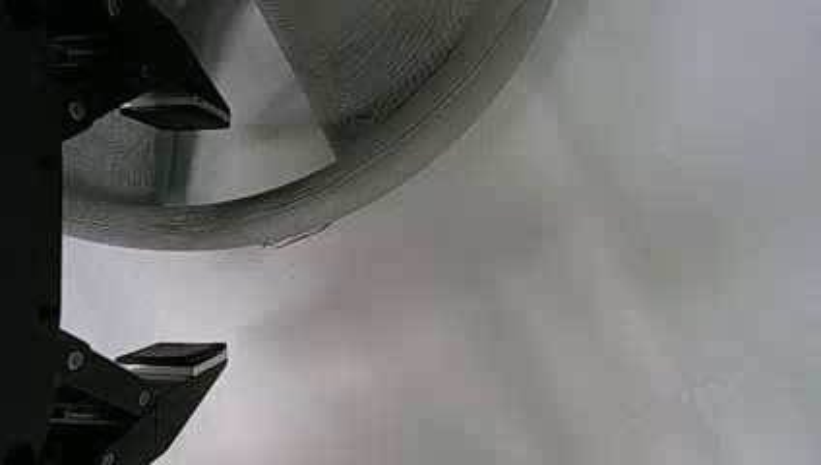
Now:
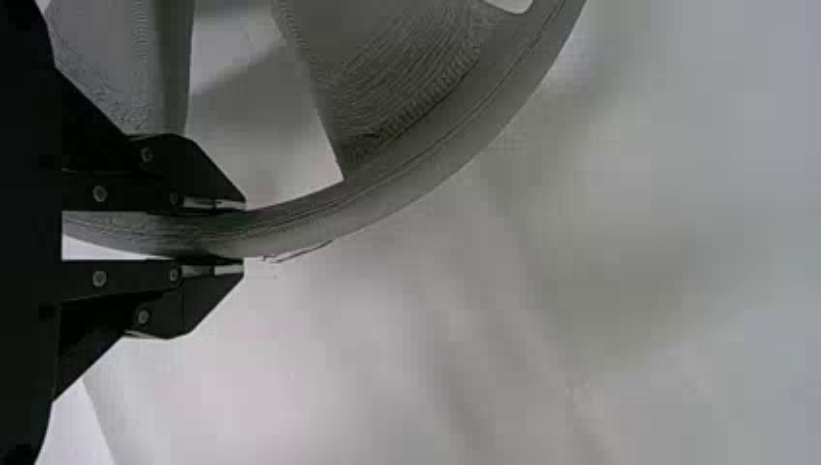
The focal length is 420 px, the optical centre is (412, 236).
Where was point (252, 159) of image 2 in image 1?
[250, 126]
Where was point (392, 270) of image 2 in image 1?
[444, 255]
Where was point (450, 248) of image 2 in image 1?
[519, 221]
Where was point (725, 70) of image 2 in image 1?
out of view
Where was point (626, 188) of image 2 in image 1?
[753, 120]
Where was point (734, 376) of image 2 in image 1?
out of view
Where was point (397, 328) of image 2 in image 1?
[458, 329]
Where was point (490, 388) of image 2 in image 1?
[585, 397]
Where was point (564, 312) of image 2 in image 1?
[677, 293]
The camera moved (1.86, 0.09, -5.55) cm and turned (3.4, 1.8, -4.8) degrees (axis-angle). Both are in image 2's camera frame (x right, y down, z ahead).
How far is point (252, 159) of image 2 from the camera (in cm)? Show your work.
Same point in image 1: (250, 126)
Lens distortion: small
Without the rotation = (250, 126) rotated by (-3.4, -1.8, 4.8) degrees = (246, 137)
Parallax in y = 137 - 159 = -22 px
Pixels from centre = 137 - 236 = -99 px
Depth = (focal length * move down - pixels from centre * move ahead) / parallax = (420 * 0.09 - (-99) * (-5.55)) / (-22) = (37.8 - 549.45) / (-22) = -511.65 / (-22) = 23.3 cm
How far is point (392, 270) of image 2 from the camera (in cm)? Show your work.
Same point in image 1: (444, 255)
Lens distortion: small
Without the rotation = (444, 255) rotated by (-3.4, -1.8, 4.8) degrees = (428, 282)
Parallax in x = 428 - 392 = 36 px
Pixels from centre = 428 - 412 = 16 px
Depth = (focal length * move right - pixels from centre * move ahead) / parallax = (420 * 1.86 - 16 * (-5.55)) / 36 = (781.2 - (-88.8)) / 36 = 870 / 36 = 24.2 cm
